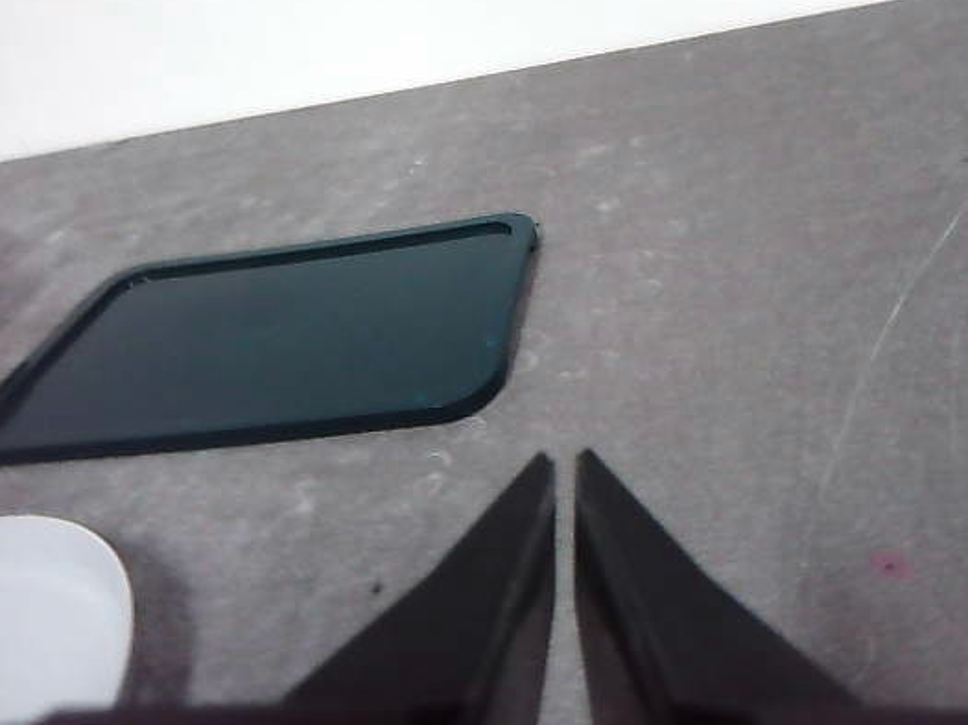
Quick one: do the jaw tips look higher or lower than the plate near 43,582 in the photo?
Higher.
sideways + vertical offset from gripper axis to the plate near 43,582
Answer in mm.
Left by 184 mm, down by 135 mm.
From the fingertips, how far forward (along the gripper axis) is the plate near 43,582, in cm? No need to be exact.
13 cm.
